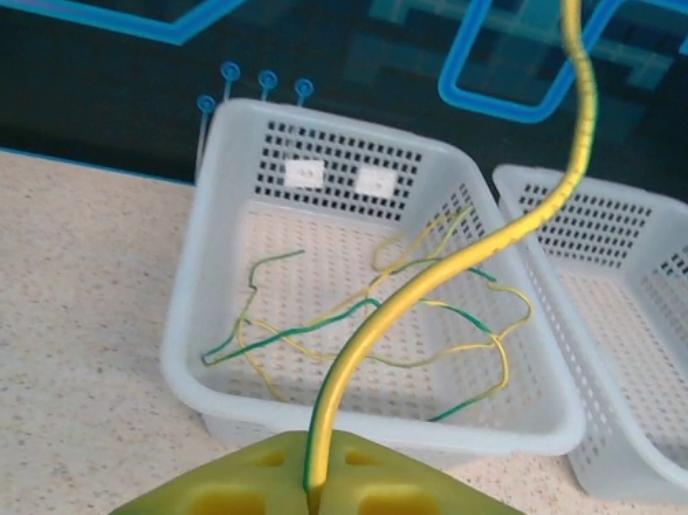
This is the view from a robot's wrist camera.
Which has the larger depth value, the surface at (x=118, y=65) or the surface at (x=540, y=378)? Format: JSON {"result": "surface at (x=118, y=65)"}
Figure out whether the surface at (x=269, y=17) or the surface at (x=528, y=504) is nearer the camera. Format: JSON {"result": "surface at (x=528, y=504)"}
For this image, determine the depth of the surface at (x=509, y=277). Give it in millimetres. Format: JSON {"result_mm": 431}
Please identify which of the surface at (x=285, y=511) and the surface at (x=288, y=382) is nearest the camera. Format: JSON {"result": "surface at (x=285, y=511)"}
Give me the direct distance from the surface at (x=540, y=378) to the surface at (x=509, y=277). Give it in millimetres. Format: JSON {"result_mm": 92}
